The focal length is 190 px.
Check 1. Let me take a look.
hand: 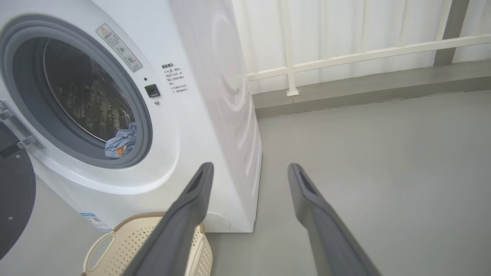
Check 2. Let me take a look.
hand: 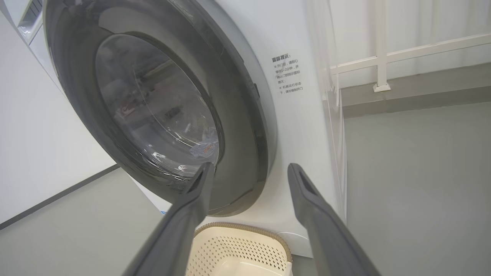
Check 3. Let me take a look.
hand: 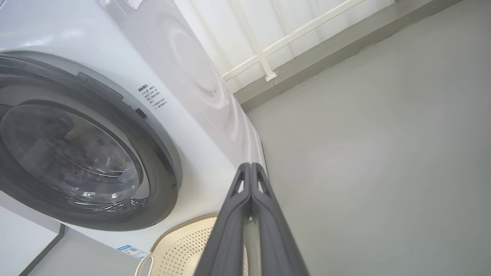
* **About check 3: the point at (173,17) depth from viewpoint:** 527 mm
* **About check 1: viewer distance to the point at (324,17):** 992 mm
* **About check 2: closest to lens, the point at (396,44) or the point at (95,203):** the point at (396,44)
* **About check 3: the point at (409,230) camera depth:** 401 mm
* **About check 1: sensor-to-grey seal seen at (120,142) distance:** 476 mm
